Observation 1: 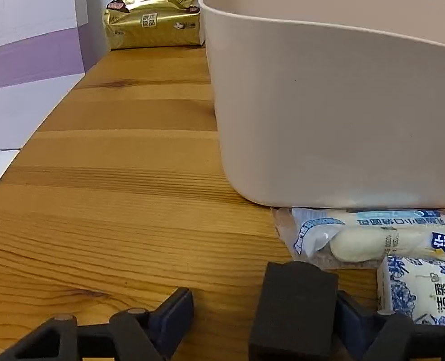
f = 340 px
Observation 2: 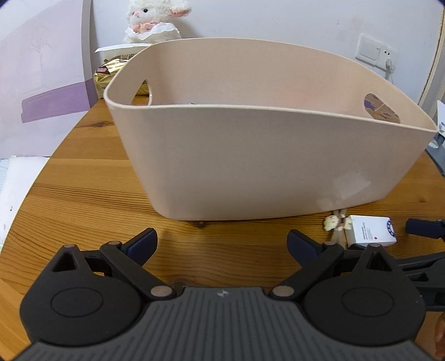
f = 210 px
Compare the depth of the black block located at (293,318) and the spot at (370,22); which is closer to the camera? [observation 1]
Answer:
the black block located at (293,318)
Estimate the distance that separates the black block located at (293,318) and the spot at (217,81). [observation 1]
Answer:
~10.8 cm
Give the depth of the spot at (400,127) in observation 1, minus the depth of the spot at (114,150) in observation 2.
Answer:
-10.8 cm
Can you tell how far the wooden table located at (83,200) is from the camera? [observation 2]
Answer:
~19.1 cm
